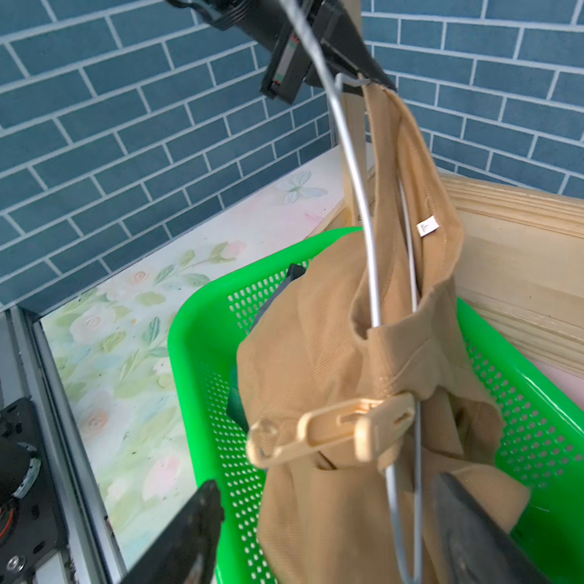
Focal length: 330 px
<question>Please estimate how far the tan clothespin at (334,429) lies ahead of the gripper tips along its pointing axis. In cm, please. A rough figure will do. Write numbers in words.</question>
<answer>three centimetres</answer>
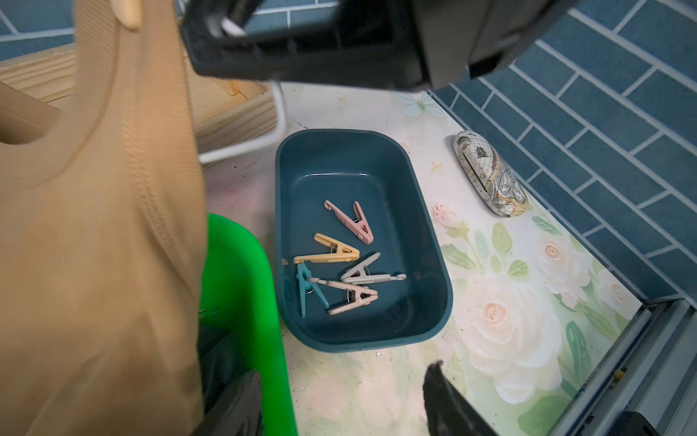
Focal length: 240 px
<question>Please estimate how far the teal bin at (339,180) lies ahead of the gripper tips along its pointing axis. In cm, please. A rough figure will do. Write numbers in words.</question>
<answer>twenty-eight centimetres</answer>
